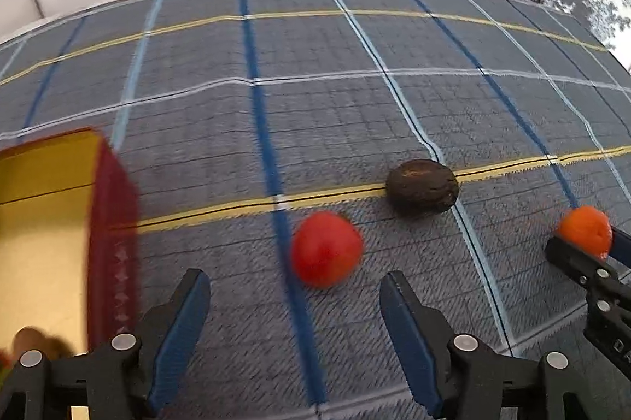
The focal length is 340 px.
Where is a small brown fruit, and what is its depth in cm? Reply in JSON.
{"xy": [421, 186], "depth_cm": 15.9}
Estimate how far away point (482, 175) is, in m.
0.20
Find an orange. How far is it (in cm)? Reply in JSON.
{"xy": [572, 228], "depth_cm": 14.6}
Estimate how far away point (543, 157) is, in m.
0.21
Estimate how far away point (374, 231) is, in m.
0.17
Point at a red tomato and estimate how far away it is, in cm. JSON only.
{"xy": [326, 243], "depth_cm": 14.1}
